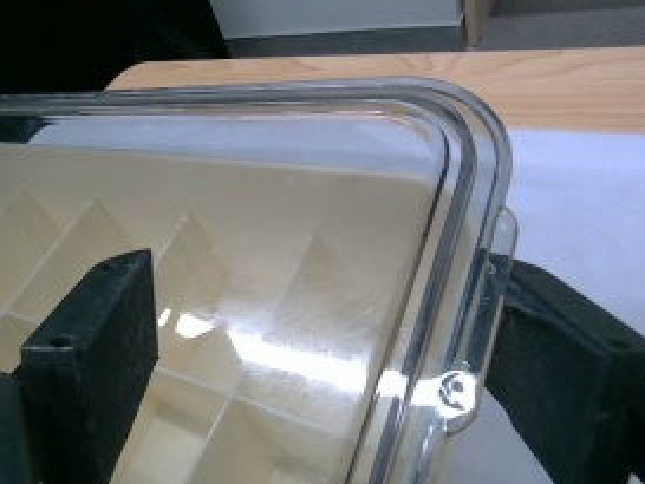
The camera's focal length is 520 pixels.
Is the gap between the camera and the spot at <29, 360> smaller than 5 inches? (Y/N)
Y.

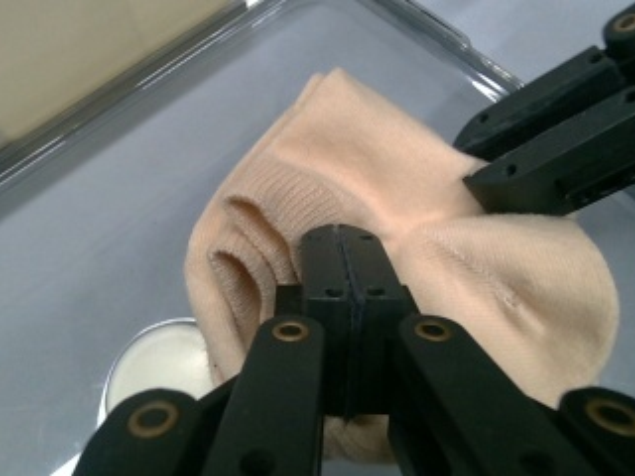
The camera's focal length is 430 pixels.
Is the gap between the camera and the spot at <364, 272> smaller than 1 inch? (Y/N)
N.

